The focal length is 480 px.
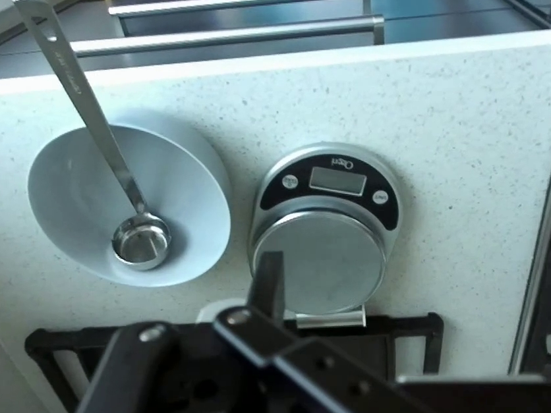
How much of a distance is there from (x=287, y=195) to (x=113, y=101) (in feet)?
0.59

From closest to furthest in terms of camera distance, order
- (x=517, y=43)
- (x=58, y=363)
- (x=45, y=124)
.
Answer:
(x=517, y=43)
(x=45, y=124)
(x=58, y=363)

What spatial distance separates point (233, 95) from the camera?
1.449ft

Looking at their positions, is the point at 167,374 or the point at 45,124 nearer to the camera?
the point at 167,374

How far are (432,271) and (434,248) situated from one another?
0.107 ft

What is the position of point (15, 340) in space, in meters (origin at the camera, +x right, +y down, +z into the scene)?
(-0.326, 0.170, 0.642)

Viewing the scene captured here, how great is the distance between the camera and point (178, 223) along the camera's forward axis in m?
0.51

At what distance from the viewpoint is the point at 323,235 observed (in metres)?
0.47

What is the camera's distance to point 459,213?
49.2cm

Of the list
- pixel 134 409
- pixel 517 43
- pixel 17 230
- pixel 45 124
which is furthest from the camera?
pixel 17 230

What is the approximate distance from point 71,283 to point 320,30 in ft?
1.30

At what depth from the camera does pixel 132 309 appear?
601 mm

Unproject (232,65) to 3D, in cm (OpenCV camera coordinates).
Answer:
(-3.8, -12.7, 44.3)

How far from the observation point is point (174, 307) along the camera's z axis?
594 mm

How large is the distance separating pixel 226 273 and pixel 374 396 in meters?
0.48

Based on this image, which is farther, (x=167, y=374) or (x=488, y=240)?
(x=488, y=240)

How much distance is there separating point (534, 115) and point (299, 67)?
22.0cm

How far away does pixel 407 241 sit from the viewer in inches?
20.31

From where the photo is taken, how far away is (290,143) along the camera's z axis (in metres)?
0.46

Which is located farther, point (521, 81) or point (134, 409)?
point (521, 81)

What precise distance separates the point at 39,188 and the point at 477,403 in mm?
428

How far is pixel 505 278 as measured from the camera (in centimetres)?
53.6

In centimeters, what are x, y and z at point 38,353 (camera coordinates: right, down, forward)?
(-28.5, 17.8, 61.2)
